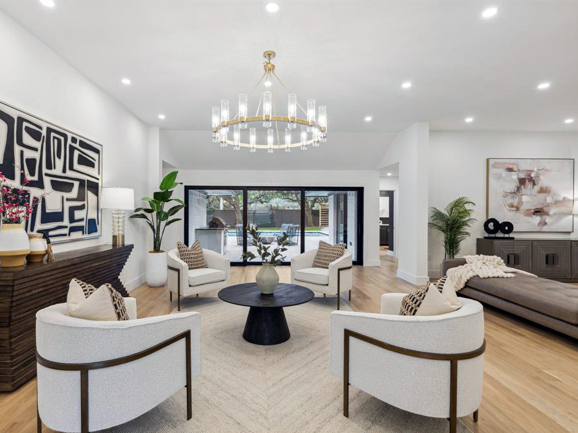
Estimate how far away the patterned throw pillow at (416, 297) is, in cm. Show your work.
Opposite edges: (429, 282), (410, 315)
Actual size ≈ 25.2 cm
Size in pixels = √((429 − 410)² + (315 − 282)²) = 38 px
Focal length ≈ 310 px
Depth = focal length × actual size ÷ size in pixels = 310 × 25.2 ÷ 38 = 205.6 cm
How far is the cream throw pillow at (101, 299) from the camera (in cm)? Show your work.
Opposite edges: (66, 298), (127, 309)
Actual size ≈ 35.8 cm
Size in pixels = √((127 − 66)² + (309 − 298)²) = 62 px
Depth = focal length × actual size ÷ size in pixels = 310 × 35.8 ÷ 62 = 179.0 cm
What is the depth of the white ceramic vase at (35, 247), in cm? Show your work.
Opposite edges: (38, 232), (36, 262)
Actual size ≈ 24.4 cm
Size in pixels = √((38 − 36)² + (262 − 232)²) = 30 px
Depth = focal length × actual size ÷ size in pixels = 310 × 24.4 ÷ 30 = 252.1 cm
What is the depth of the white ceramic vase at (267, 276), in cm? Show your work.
Opposite edges: (267, 262), (267, 294)
Actual size ≈ 32.8 cm
Size in pixels = 294 − 262 = 32 px
Depth = focal length × actual size ÷ size in pixels = 310 × 32.8 ÷ 32 = 317.8 cm
